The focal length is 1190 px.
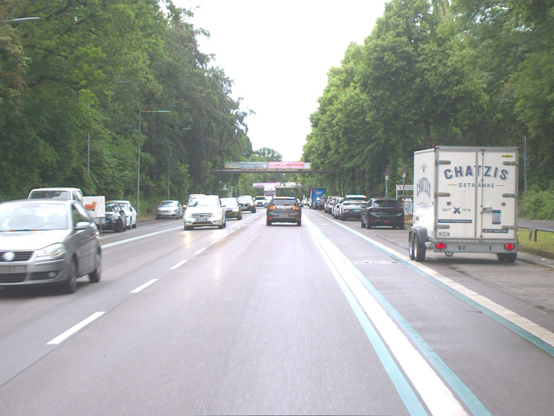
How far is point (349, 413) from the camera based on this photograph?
811 centimetres

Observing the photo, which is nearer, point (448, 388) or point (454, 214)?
point (448, 388)

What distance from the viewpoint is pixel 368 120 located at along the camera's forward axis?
232 feet

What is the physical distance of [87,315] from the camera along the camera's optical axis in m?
14.3

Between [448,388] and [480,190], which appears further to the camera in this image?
[480,190]

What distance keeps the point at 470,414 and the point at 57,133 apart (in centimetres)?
5378

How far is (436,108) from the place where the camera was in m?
56.0

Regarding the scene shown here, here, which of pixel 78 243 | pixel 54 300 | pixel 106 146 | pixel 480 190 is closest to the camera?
pixel 54 300

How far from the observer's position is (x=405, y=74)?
5642 cm

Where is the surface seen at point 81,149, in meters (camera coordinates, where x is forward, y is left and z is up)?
(61.32, 10.12, 3.01)

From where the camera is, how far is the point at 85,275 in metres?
18.2

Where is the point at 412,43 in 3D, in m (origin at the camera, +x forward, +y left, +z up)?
(56.25, -6.43, 7.74)

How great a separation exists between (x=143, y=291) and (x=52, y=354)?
696 centimetres

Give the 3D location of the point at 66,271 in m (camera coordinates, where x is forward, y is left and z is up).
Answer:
(17.86, 3.15, -0.94)

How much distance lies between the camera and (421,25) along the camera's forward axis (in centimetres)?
5656

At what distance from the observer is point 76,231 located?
734 inches

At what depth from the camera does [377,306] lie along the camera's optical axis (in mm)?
15900

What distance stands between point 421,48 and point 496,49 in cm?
858

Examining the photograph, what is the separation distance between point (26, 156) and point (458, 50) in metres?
20.6

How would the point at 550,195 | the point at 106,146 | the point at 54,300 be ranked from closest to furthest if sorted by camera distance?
the point at 54,300
the point at 550,195
the point at 106,146

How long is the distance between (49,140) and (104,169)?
1700 centimetres

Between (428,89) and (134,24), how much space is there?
15.2m

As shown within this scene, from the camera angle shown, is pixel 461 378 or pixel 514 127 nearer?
pixel 461 378
